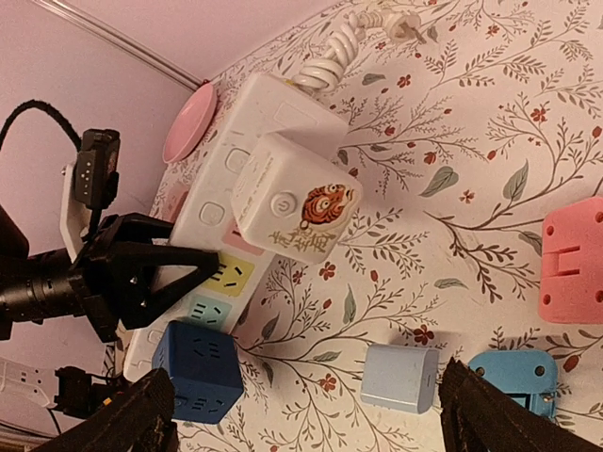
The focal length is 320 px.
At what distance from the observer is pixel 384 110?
0.296m

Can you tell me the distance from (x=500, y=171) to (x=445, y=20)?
0.199 meters

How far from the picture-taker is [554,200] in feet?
0.537

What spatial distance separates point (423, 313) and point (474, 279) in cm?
4.2

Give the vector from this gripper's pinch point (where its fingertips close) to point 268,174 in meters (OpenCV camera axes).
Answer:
(-0.019, -0.078, 0.069)

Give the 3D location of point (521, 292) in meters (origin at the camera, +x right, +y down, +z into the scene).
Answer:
(0.135, 0.042, 0.163)

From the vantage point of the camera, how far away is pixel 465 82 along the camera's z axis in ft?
0.783

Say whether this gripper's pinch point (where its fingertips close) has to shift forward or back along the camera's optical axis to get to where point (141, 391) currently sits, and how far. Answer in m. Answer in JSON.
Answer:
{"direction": "back", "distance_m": 0.018}

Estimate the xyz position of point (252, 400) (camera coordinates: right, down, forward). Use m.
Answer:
(-0.050, 0.175, 0.283)

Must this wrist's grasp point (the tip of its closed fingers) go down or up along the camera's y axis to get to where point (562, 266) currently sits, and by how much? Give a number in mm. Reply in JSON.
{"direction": "up", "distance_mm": 30}

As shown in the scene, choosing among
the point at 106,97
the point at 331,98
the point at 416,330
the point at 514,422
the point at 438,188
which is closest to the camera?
the point at 514,422

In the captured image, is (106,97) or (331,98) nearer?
(331,98)

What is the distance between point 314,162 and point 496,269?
5.29 inches

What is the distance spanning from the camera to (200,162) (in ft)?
1.871

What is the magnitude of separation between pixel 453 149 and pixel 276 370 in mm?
246

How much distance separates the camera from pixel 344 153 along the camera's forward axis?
314 millimetres

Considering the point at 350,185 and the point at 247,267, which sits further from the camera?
the point at 247,267

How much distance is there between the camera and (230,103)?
0.577m

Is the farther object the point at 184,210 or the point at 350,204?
the point at 184,210

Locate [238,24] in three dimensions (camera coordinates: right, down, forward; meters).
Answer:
(-0.134, -0.419, 0.575)

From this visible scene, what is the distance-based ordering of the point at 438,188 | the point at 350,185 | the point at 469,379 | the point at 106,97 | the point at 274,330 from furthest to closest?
the point at 106,97
the point at 274,330
the point at 438,188
the point at 350,185
the point at 469,379

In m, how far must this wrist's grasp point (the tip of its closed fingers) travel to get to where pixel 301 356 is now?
0.181

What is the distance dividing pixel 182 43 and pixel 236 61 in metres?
0.147

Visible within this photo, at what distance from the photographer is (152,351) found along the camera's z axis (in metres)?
0.246

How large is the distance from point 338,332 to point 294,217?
0.405ft

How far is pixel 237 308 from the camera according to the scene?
10.03 inches

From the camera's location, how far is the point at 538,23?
196mm
